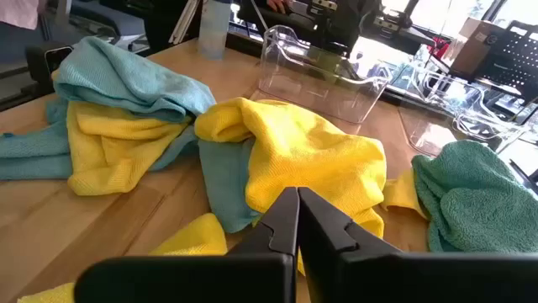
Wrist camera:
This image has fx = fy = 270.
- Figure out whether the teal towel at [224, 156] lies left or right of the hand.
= left
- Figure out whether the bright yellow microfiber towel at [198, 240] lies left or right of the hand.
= left
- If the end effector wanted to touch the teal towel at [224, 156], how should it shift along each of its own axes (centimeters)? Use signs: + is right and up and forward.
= (-6.3, -4.9, 16.9)
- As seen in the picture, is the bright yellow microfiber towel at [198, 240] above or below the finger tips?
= Below.
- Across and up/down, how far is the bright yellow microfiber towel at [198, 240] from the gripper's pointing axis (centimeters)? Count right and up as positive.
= (-7.3, -9.1)
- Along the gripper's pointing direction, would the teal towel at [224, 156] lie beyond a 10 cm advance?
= Yes.
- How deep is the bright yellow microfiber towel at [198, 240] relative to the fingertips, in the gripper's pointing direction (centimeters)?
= 8.8
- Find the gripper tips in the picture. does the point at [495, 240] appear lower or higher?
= Lower.
